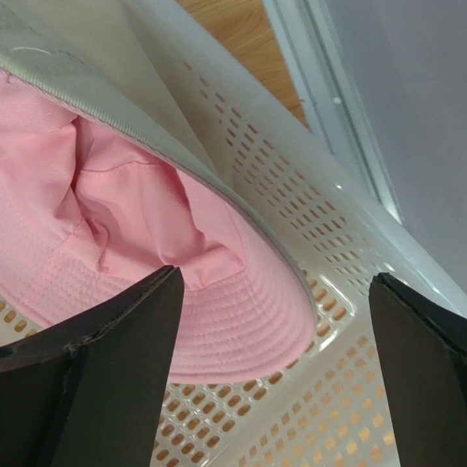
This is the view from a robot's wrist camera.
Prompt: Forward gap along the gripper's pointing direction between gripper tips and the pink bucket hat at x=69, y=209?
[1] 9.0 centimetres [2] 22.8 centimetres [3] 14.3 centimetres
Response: [1] 9.0 centimetres

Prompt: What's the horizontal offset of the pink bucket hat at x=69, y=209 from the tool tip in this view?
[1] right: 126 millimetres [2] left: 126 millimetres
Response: [2] left: 126 millimetres

